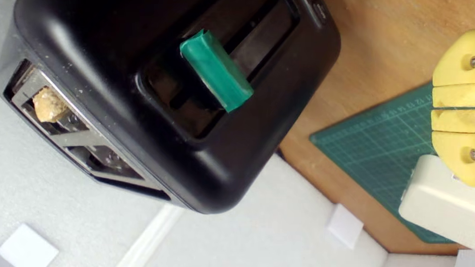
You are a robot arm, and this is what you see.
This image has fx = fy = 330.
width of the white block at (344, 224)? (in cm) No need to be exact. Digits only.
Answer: 8
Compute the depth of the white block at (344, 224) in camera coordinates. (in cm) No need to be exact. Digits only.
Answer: 74
